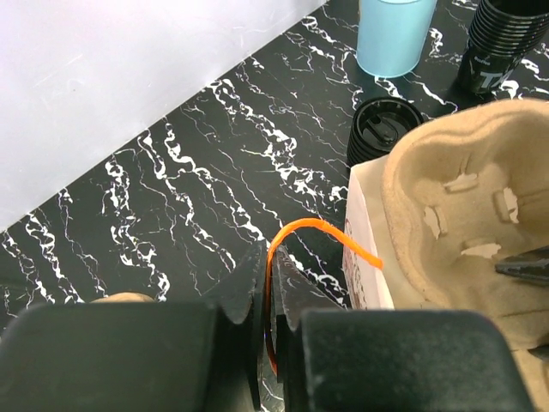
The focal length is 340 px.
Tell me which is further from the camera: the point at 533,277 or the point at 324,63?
the point at 324,63

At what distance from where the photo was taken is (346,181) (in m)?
0.499

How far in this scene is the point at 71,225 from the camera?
1.800 feet

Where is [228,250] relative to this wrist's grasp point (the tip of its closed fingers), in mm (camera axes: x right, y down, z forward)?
(-67, 40, 339)

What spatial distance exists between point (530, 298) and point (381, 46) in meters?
0.454

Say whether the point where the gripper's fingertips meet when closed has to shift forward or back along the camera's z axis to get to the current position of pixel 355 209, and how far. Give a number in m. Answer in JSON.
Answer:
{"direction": "forward", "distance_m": 0.080}

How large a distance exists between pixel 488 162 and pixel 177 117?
1.703ft

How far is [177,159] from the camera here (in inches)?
22.19

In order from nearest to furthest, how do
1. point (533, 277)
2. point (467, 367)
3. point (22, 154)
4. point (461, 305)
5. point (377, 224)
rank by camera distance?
point (467, 367) → point (533, 277) → point (461, 305) → point (377, 224) → point (22, 154)

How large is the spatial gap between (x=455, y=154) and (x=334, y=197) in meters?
0.303

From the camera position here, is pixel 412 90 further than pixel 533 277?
Yes

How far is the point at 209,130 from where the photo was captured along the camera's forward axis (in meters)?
0.574

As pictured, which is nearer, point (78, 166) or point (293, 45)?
point (78, 166)

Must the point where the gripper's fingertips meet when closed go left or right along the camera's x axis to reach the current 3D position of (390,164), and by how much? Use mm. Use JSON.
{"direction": "right", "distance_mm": 66}

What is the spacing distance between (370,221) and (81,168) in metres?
0.546

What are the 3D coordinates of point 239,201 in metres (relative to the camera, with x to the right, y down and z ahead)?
(-0.055, -0.012, 0.515)

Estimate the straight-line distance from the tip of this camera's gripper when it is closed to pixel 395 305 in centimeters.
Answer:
8.9

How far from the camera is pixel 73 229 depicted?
546 millimetres

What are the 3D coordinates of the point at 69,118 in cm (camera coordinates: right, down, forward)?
(-30.9, -13.6, 49.8)

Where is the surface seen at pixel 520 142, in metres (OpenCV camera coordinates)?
(0.133, -0.037, 0.180)

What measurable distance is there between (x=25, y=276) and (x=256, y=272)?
1.918ft

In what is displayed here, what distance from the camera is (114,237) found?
52.7cm

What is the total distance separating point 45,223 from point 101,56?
0.972 ft

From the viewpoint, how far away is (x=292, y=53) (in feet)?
1.995

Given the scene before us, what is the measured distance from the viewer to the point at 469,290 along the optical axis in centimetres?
17.3

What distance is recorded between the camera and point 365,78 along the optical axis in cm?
56.1

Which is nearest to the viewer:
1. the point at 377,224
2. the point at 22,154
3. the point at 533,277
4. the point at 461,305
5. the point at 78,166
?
the point at 533,277
